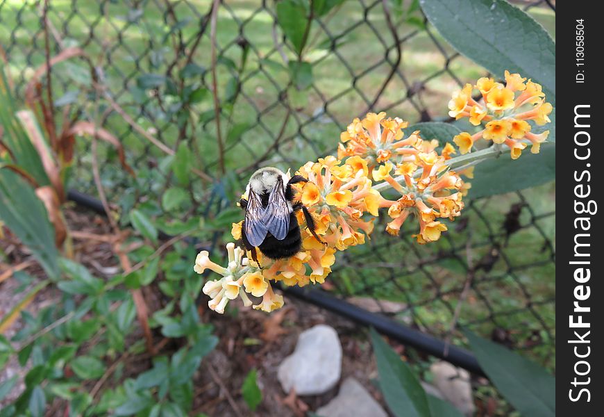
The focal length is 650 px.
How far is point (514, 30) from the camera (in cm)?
18.5
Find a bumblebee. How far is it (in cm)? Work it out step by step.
Location: (273, 215)
Opposite edges: (269, 167), (277, 258)
Span in the image = √((277 - 269)² + (258 - 167)²) = 91 px
Real span ≈ 2.3 cm
Depth = focal length × real span / span in the image = 650 × 2.3 / 91 = 16.4 cm
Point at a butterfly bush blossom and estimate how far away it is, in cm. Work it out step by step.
Location: (372, 174)
Opposite edges: (208, 301), (539, 90)
Span in the image = √((539 - 208)² + (301 - 90)²) = 393 px
Real span ≈ 9.4 cm
Depth = focal length × real span / span in the image = 650 × 9.4 / 393 = 15.5 cm
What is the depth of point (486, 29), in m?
0.19
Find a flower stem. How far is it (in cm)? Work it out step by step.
Location: (453, 164)
Opposite edges: (373, 187), (502, 150)
Span in the image = √((502 - 373)² + (187 - 150)²) = 134 px
Real span ≈ 3.3 cm
Depth = focal length × real span / span in the image = 650 × 3.3 / 134 = 16.0 cm
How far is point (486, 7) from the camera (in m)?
0.19
